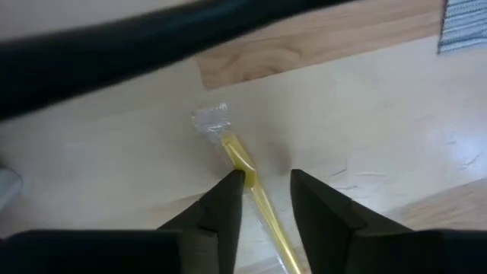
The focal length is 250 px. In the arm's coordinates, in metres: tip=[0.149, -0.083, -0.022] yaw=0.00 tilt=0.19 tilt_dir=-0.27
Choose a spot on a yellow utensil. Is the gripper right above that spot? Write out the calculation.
Yellow utensil: pixel (255, 193)
Going straight down, the gripper lands at: (266, 179)
Offset right in the image ≈ -0.006 m
Offset up in the image ≈ -0.007 m
Image right, in the arm's axes = (cos(yaw), sin(yaw)) = (cos(0.00), sin(0.00)) = (1.000, 0.000)
Image up, in the arm's axes = (-sin(yaw), cos(yaw)) = (0.000, 1.000)
Move = offset right · image right + offset up · image up = -0.006 · (1.000, 0.000) + (-0.007) · (0.000, 1.000) = (-0.006, -0.007) m
Target = tip + move = (0.149, -0.083) + (-0.006, -0.007) = (0.143, -0.090) m
Length of the move = √((-0.006)² + (-0.007)²) = 0.009 m
Lined up (within 0.02 m)? 0.009 < 0.02, so yes
